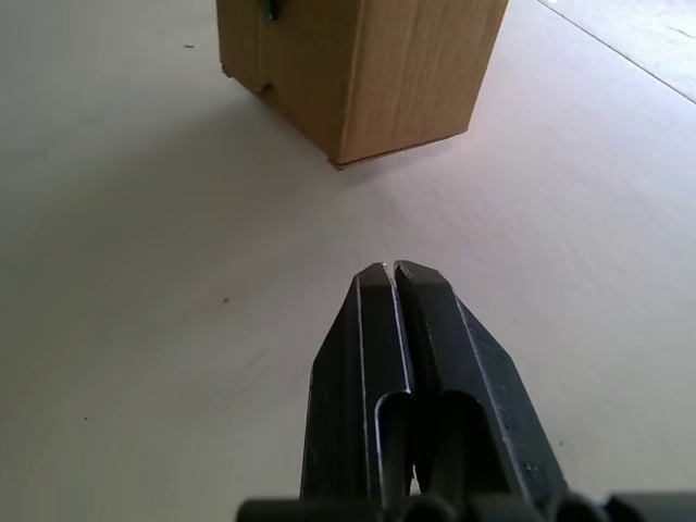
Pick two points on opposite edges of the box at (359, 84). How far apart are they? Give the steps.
Actual size ≈ 10.9 cm
Opposite edges: (240, 84), (481, 84)
Apparent size = 481 - 240 = 241 px
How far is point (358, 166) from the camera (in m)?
0.18
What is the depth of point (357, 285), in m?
0.08
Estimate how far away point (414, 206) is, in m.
0.17
